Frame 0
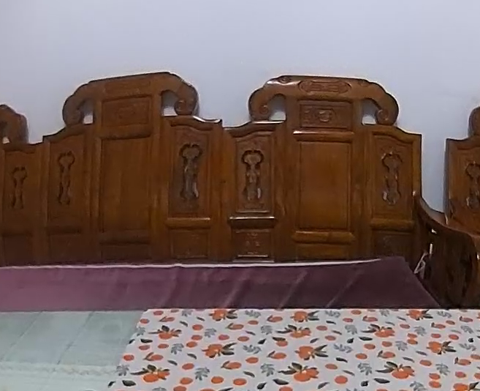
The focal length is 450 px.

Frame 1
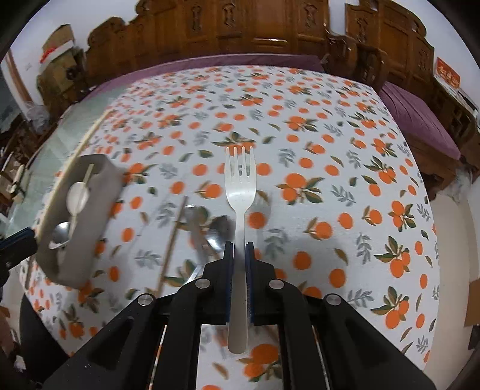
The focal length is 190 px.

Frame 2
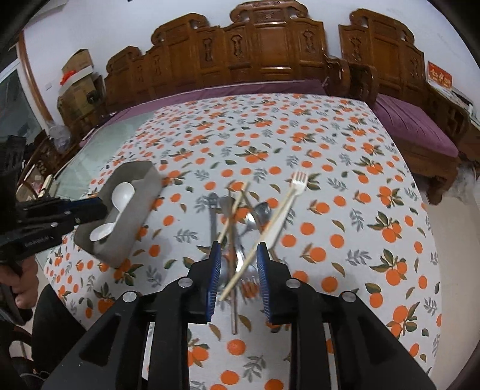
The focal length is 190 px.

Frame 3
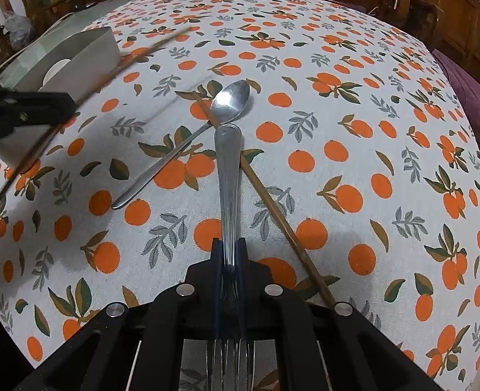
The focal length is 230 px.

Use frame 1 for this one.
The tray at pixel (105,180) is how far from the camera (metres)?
Approximately 0.21 m

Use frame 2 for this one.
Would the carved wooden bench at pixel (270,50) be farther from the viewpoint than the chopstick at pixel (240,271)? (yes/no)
Yes

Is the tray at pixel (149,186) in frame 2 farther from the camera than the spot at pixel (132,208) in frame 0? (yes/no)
No

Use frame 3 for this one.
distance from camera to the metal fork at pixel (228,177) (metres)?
Approximately 0.15 m

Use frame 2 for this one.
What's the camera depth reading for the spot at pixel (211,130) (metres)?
Approximately 0.46 m

